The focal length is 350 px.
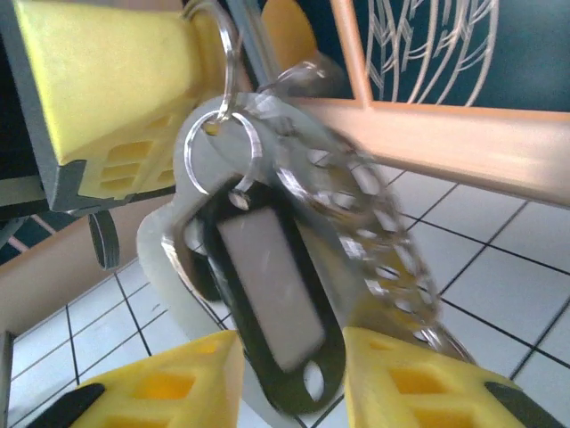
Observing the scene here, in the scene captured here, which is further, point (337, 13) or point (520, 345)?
point (337, 13)

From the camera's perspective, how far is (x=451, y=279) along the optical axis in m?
0.41

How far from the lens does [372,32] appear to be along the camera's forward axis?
53.8 cm

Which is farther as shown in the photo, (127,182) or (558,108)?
(558,108)

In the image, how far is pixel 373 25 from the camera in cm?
52.9

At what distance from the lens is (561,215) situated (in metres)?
0.43

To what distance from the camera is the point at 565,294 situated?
0.35m

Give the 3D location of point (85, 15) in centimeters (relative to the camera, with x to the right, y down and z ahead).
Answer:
(-4.1, -4.1, 7.2)

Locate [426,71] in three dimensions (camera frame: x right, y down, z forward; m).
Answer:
(0.205, -0.211, 0.507)

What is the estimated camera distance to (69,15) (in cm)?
7.1

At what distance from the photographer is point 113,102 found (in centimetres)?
7.6

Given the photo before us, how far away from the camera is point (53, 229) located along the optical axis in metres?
0.65

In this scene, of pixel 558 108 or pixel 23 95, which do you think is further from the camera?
pixel 558 108

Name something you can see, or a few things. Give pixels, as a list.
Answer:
- keys [382,259]
- dark-framed tag [272,285]

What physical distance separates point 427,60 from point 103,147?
52.4 cm

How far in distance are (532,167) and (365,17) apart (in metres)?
0.32

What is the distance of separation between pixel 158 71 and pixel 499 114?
1.648ft

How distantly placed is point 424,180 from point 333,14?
31.3cm
